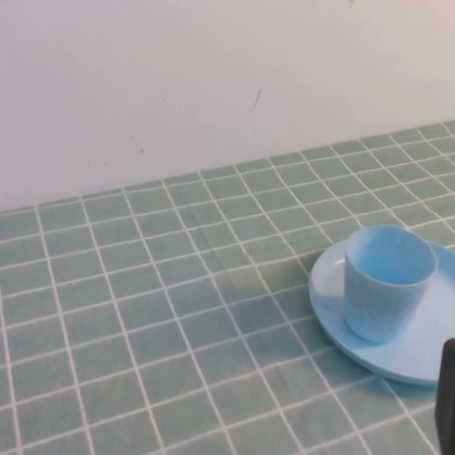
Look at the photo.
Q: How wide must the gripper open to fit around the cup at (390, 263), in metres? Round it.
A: 0.07 metres
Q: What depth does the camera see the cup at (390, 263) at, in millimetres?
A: 509 millimetres
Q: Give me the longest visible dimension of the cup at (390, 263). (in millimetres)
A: 98 millimetres
